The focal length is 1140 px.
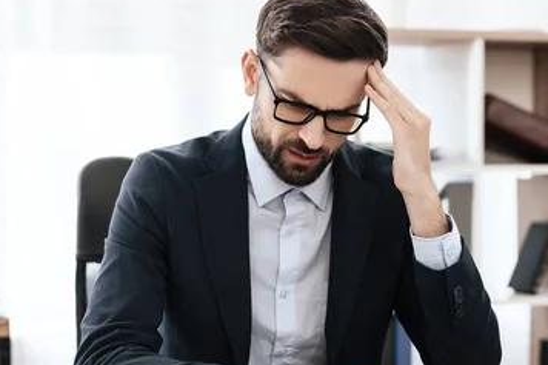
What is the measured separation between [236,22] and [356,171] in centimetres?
142

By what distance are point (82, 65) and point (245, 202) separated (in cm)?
144

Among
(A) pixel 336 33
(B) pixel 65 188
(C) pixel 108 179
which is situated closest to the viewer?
(A) pixel 336 33

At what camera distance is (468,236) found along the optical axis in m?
3.16

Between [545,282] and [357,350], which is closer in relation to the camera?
[357,350]

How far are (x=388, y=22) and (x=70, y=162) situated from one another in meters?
0.93

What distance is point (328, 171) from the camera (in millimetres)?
1829

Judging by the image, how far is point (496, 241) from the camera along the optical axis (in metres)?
3.37

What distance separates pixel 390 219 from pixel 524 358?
1773 mm

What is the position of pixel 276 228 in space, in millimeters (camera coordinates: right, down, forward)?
(4, 73, 1793)

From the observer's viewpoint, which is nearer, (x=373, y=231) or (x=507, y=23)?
(x=373, y=231)

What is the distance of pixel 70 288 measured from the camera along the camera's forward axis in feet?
10.2

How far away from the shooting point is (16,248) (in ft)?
9.99

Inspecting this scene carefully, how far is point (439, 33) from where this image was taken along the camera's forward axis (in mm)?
3011

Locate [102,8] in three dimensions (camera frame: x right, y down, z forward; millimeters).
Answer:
(-464, -471, 3085)

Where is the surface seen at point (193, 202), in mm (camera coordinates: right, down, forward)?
(-123, 31, 1738)

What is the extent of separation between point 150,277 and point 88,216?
0.49 m

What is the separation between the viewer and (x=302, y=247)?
5.87ft

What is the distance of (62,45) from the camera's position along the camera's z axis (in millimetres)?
3057

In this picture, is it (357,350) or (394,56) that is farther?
(394,56)

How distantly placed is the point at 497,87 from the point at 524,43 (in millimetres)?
176

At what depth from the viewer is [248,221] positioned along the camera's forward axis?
176 cm

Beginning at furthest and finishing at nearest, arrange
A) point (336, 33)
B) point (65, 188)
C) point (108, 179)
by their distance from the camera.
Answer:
point (65, 188)
point (108, 179)
point (336, 33)
